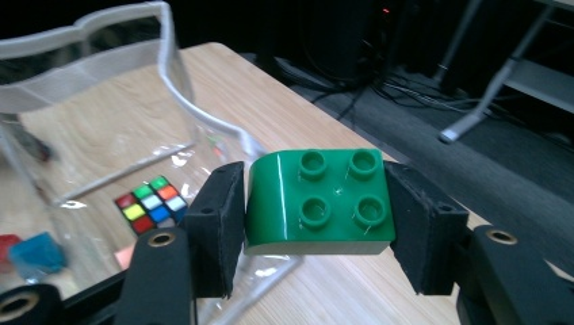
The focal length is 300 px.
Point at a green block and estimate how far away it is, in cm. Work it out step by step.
Pixel: (320, 205)
Edges: (320, 150), (320, 253)
Size in pixels = 253 − 150 = 103 px
Real size ≈ 3.2 cm
Distance = focal length × real size / size in pixels = 300 × 3.2 / 103 = 9.3 cm
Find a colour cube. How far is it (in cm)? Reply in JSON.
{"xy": [152, 206], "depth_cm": 29.9}
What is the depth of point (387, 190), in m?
0.090
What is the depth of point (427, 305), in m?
0.314
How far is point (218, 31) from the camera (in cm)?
161.7
